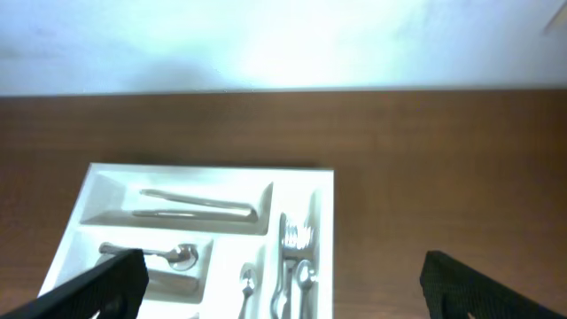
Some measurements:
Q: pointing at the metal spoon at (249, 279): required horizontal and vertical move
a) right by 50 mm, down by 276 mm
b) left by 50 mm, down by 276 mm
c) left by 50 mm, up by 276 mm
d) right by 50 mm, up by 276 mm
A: b
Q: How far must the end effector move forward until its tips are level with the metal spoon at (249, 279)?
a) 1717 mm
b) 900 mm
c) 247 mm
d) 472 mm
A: c
